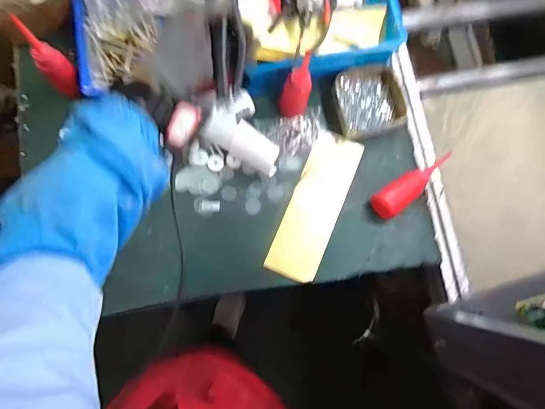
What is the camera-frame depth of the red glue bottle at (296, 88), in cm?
60.0
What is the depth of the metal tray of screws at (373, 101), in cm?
65.1
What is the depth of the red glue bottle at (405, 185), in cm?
63.0
